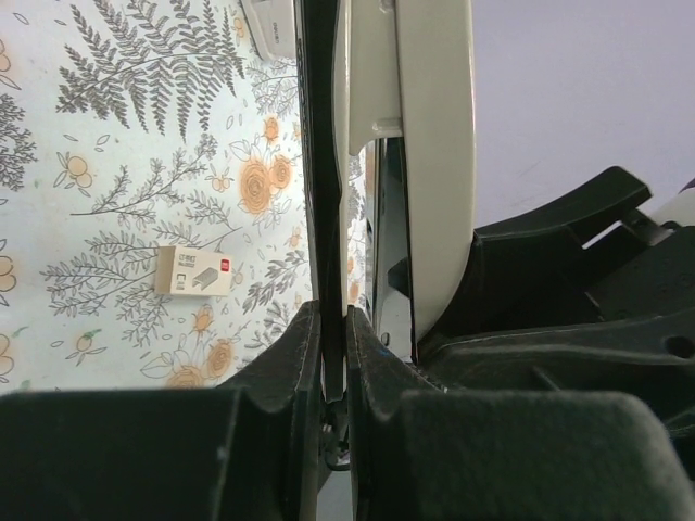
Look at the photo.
Point to a small cardboard box, then give the depth in millimeters. Answer "skip" if you can't see it. Answer: <193, 270>, 276 millimetres
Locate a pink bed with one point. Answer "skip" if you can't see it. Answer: skip
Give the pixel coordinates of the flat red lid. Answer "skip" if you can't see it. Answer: skip
